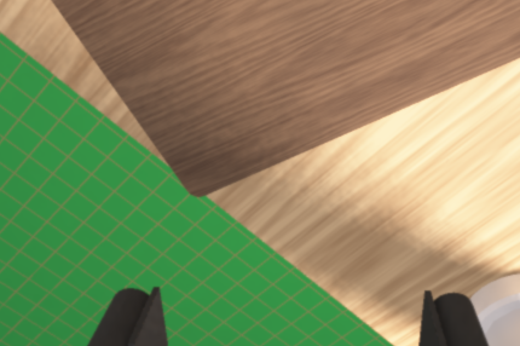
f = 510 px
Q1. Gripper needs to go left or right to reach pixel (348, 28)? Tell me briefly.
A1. Going by the photo, right.

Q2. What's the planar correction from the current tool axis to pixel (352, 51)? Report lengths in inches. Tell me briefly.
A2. The move is 1.1 inches to the right and 1.4 inches up.

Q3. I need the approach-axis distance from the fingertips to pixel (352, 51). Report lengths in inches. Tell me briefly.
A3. 7.2 inches in the pointing direction.

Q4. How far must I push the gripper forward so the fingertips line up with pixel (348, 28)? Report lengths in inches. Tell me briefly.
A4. 7.1 inches in the pointing direction.

